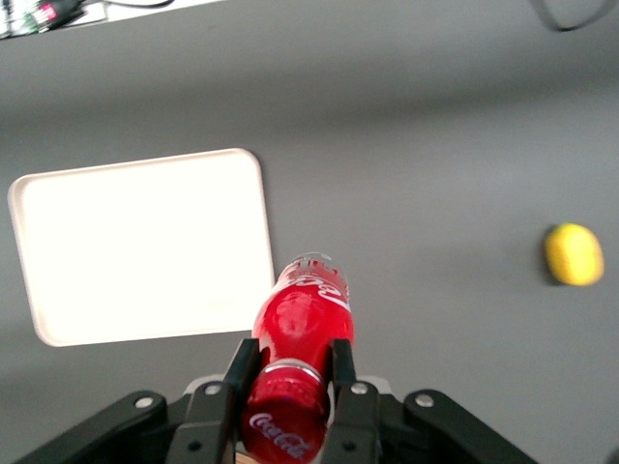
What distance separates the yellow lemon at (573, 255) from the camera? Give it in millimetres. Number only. 480
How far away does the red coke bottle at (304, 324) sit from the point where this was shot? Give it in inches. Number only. 5.9
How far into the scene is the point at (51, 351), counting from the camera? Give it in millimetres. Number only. 571
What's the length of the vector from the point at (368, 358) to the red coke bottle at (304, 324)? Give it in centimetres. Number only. 43.8
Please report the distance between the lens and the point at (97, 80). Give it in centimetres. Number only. 51.9
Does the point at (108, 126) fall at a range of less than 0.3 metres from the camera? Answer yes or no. no
